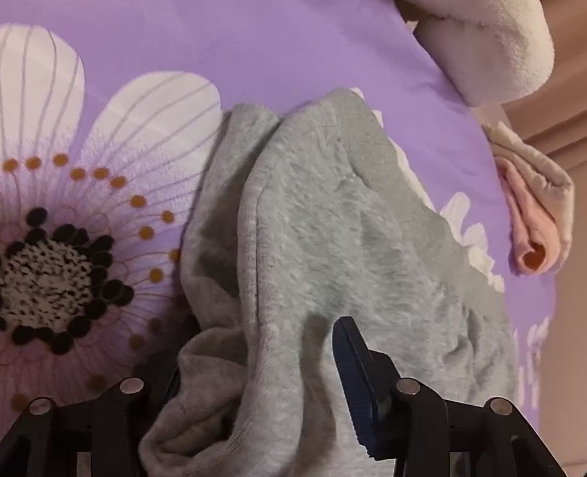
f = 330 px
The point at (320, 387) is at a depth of 4.2 in.
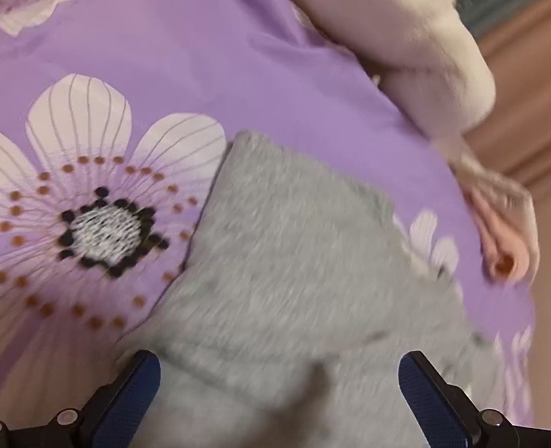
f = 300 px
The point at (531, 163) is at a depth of 42.4 in.
